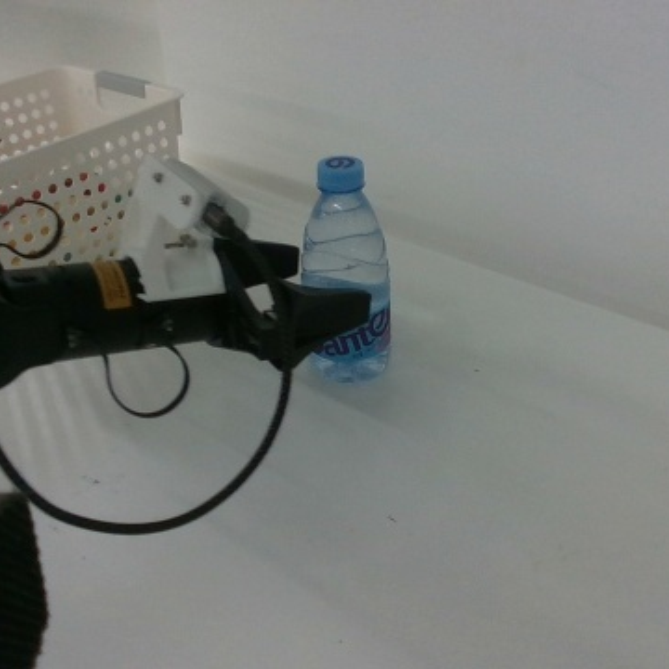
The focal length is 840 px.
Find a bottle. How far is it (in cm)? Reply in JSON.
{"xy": [348, 277], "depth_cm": 58.4}
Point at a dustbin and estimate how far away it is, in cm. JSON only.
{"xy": [25, 119], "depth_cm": 85.9}
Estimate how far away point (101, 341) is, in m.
0.472
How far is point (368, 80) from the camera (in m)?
0.832
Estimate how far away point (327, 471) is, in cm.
55.2
